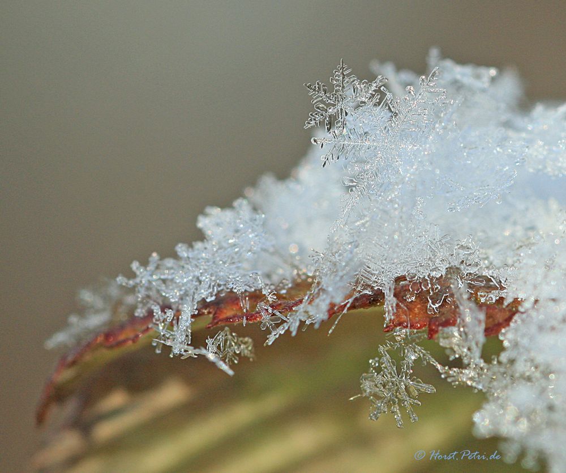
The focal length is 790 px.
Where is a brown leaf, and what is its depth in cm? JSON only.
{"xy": [284, 304], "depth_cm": 2.6}
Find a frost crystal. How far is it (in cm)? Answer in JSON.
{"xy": [394, 381], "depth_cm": 2.6}
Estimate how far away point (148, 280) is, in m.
0.030
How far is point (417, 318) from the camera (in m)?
0.025
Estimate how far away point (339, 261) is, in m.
0.025
